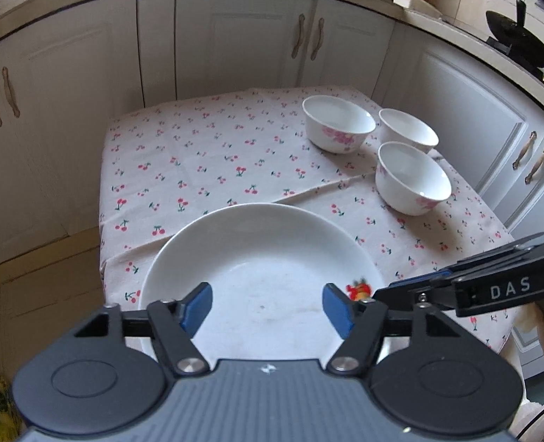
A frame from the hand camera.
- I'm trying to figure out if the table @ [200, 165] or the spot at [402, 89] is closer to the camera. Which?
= table @ [200, 165]
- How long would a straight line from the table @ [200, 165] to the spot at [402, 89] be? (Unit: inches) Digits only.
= 33.7
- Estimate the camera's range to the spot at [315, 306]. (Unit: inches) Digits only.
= 8.4
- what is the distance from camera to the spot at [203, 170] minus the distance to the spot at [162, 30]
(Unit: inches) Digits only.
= -5.1
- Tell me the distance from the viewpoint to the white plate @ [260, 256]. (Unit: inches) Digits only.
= 9.4
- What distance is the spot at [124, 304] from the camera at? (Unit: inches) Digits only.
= 7.8
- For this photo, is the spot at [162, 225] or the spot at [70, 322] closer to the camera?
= spot at [162, 225]
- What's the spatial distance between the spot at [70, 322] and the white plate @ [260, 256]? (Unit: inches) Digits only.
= 32.3
